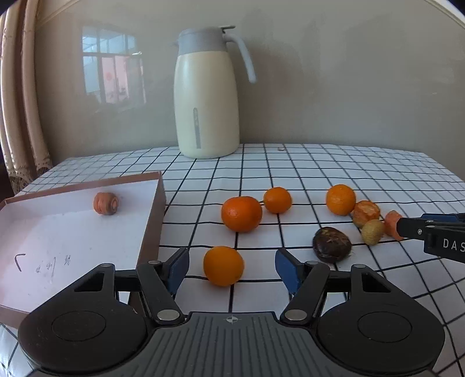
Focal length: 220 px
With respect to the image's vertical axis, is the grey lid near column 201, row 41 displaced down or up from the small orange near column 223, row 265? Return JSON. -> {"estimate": "up"}
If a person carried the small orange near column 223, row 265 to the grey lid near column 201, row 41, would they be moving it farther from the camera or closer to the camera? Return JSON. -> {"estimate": "farther"}
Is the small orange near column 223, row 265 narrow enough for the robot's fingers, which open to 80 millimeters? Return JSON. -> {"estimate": true}
